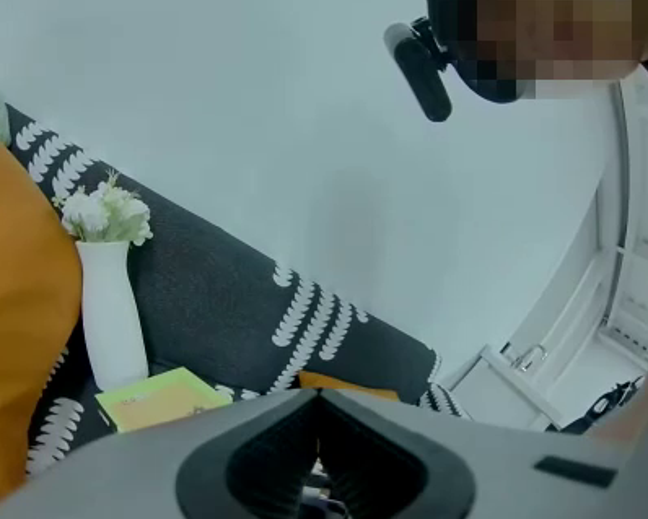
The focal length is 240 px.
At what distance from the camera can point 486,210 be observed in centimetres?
77.2

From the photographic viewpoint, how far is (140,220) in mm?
318

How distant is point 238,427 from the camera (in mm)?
69

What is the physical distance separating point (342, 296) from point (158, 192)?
52.4cm

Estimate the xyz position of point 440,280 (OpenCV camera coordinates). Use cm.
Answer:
(40.9, 7.2, 81.5)

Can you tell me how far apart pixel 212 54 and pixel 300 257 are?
48.7cm

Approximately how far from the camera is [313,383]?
582mm

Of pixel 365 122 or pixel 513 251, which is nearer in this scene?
pixel 365 122

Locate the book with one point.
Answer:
[162,397]

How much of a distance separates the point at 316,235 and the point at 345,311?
0.22 meters

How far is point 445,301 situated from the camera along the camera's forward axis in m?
0.87

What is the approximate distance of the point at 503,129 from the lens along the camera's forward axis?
2.189ft

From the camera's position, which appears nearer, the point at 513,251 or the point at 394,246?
the point at 394,246

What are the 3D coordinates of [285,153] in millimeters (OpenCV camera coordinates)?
(-82, -230, 507)

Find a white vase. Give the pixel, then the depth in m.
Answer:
[109,319], 0.287 m

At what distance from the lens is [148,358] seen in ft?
1.39

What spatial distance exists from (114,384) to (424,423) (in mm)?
451

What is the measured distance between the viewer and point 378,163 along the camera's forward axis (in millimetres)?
584
